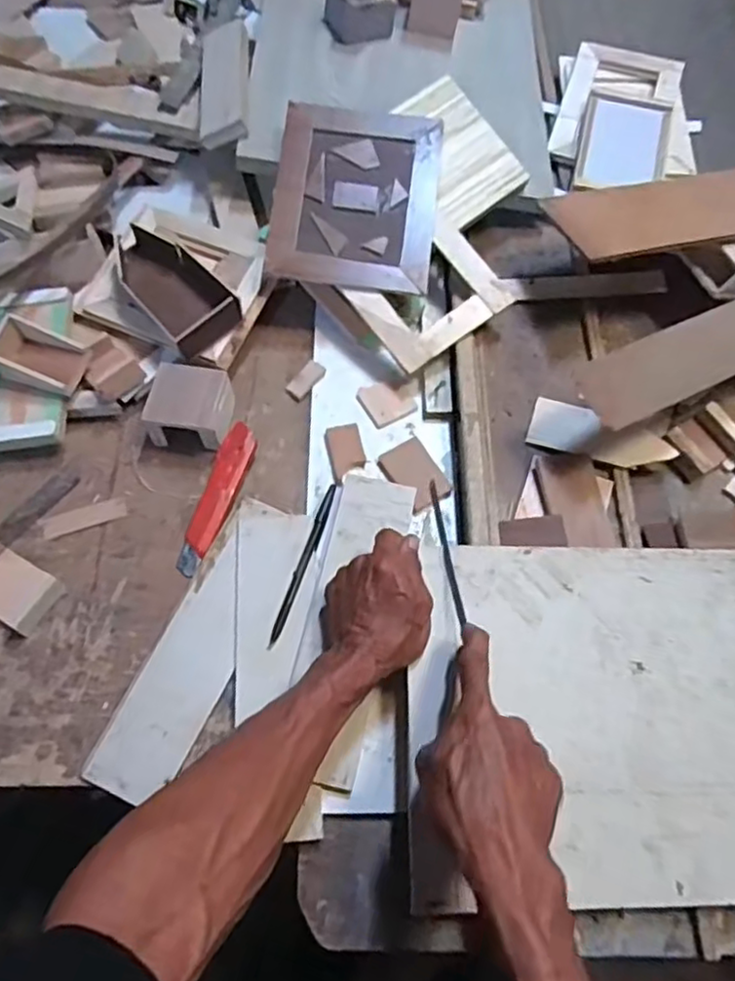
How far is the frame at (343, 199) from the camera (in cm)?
67.1
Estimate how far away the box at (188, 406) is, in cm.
63.3
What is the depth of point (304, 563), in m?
0.577
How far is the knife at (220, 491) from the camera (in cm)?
61.0
